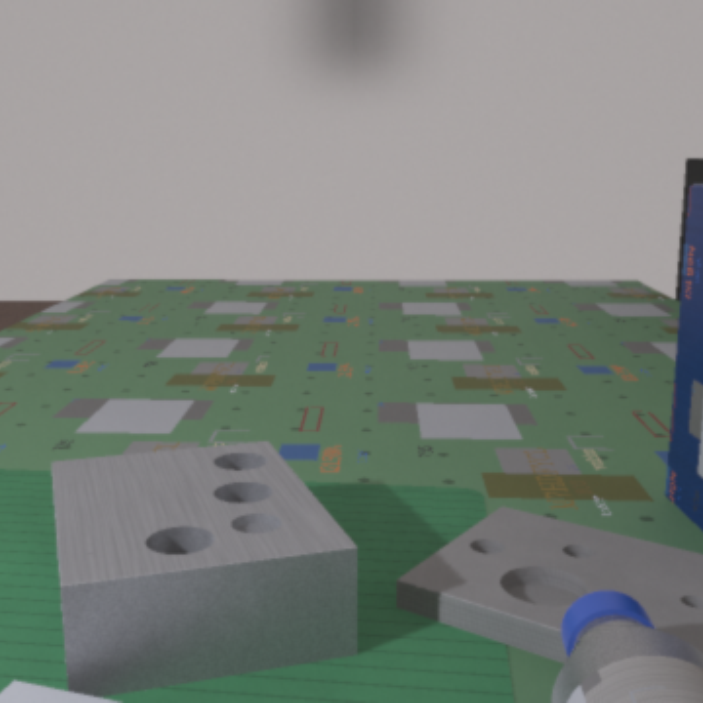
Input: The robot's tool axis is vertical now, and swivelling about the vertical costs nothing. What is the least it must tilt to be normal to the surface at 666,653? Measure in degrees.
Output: 8°.
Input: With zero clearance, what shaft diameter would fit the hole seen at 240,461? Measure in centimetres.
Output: 2.5 centimetres.
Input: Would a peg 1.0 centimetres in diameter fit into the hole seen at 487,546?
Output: Yes.
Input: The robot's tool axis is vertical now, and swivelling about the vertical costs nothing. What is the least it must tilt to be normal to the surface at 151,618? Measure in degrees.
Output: 90°.
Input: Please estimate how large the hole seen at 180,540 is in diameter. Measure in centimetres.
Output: 2.6 centimetres.
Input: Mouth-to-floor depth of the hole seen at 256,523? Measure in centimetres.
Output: 0.4 centimetres.
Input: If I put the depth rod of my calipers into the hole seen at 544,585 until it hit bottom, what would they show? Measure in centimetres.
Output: 0.8 centimetres.
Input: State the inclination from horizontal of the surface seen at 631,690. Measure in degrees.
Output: 23°.
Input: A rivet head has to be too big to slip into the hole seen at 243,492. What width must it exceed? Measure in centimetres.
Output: 2.5 centimetres.
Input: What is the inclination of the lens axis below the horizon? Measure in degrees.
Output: 12°.
